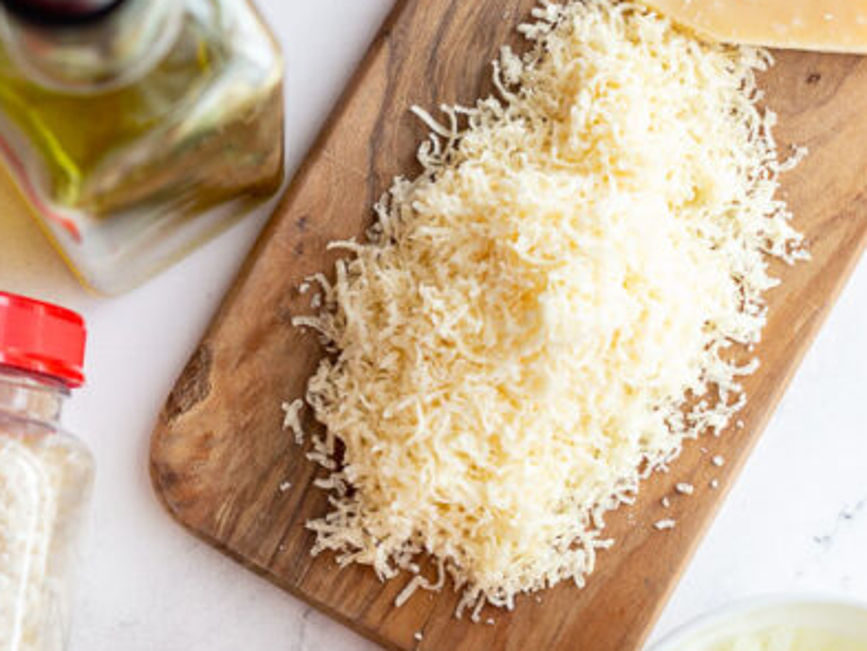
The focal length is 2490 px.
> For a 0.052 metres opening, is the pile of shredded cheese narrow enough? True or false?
False.
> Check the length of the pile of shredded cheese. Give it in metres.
0.151 metres.
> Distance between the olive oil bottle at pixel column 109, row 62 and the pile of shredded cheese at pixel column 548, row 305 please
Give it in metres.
0.137 metres.
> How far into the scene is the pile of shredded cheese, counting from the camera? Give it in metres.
0.582 metres.
